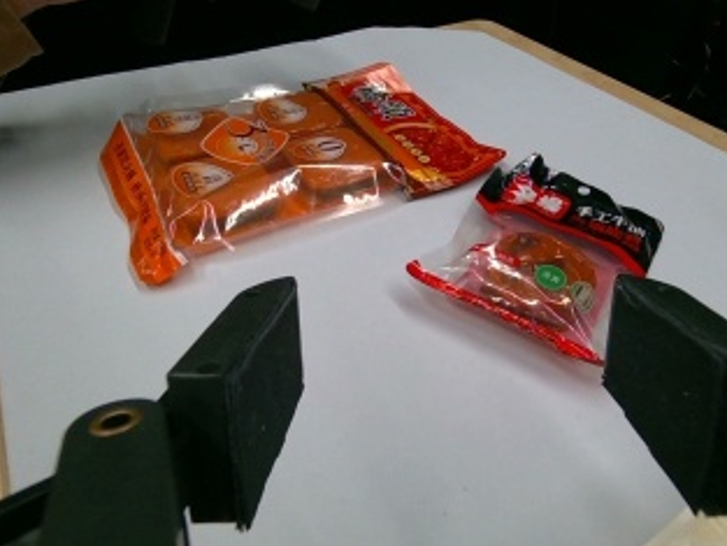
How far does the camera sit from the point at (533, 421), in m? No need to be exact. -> 0.22
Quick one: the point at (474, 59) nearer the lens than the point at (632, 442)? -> No
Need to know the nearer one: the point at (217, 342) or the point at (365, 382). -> point at (217, 342)
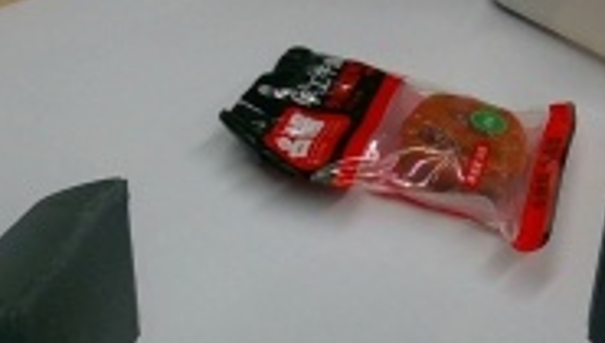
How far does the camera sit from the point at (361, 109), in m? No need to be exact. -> 0.35
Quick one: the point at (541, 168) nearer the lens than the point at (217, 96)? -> Yes
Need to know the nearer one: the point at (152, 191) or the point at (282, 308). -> point at (282, 308)
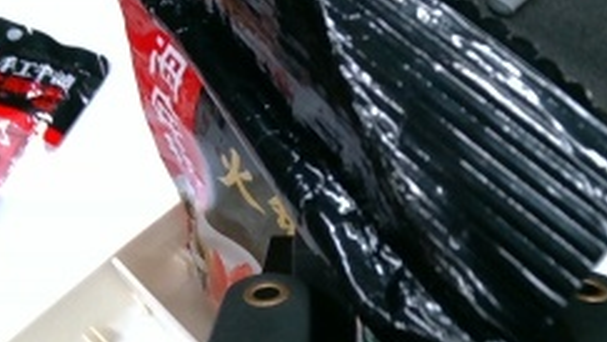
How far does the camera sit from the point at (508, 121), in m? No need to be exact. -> 0.06
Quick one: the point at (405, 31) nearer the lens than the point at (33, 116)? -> Yes
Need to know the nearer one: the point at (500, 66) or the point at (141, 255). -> point at (500, 66)
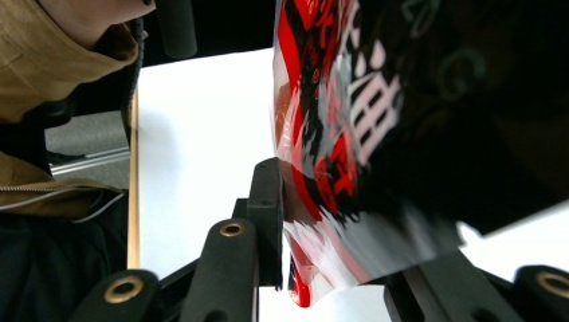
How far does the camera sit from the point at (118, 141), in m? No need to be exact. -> 1.38
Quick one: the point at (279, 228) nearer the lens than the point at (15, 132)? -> Yes
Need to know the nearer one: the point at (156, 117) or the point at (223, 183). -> point at (223, 183)
